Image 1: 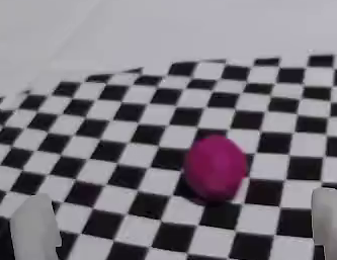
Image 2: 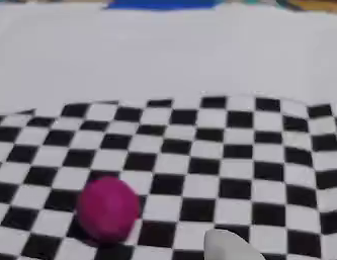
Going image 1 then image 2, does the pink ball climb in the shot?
No.
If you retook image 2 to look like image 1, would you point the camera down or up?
Down.
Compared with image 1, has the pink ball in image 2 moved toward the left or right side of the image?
Left.
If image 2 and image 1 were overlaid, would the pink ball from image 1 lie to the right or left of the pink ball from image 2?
Right.
